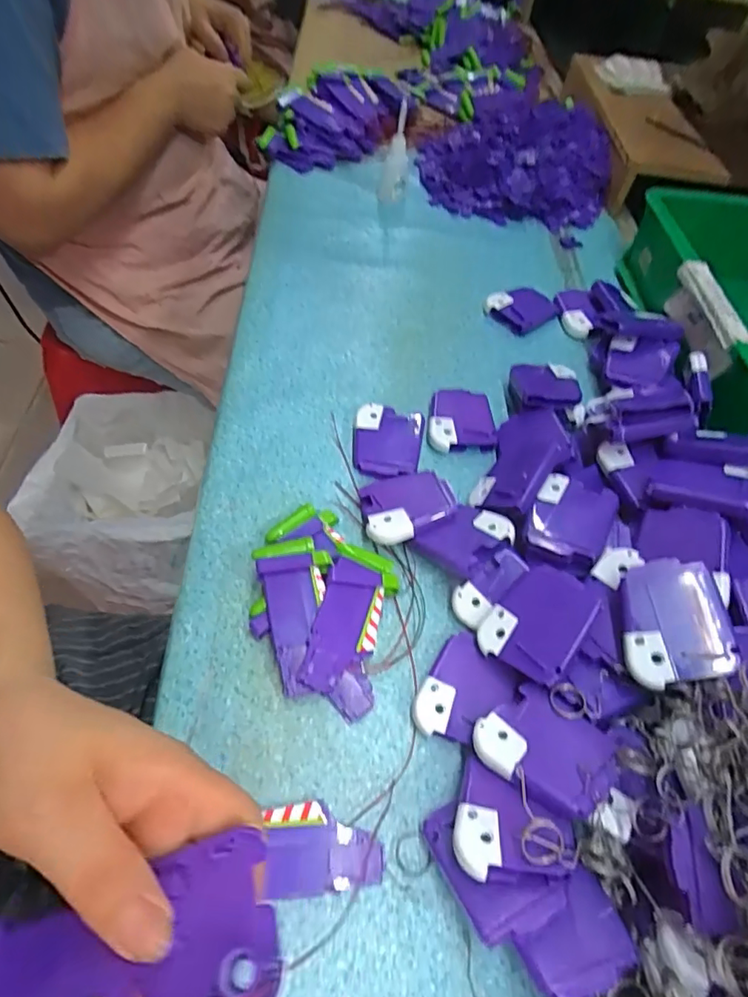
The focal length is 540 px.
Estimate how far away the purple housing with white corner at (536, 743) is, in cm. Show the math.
Opposite edges: (479, 717), (603, 800)
Real size ≈ 7.5 cm
Apparent size = sqrt((603 - 479)^2 + (800 - 717)^2) = 149 px
Depth = focal length * real size / apparent size = 540 * 7.5 / 149 = 27.2 cm
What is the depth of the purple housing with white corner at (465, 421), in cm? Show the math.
Opposite edges: (426, 429), (496, 429)
Real size ≈ 5.5 cm
Apparent size = 496 - 426 = 70 px
Depth = focal length * real size / apparent size = 540 * 5.5 / 70 = 42.4 cm
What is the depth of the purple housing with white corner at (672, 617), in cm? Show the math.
Opposite edges: (662, 558), (662, 691)
Real size ≈ 6.9 cm
Apparent size = 691 - 558 = 133 px
Depth = focal length * real size / apparent size = 540 * 6.9 / 133 = 28.0 cm
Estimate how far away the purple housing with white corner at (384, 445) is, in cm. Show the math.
Opposite edges: (378, 403), (378, 478)
Real size ≈ 5.6 cm
Apparent size = 478 - 403 = 75 px
Depth = focal length * real size / apparent size = 540 * 5.6 / 75 = 40.3 cm
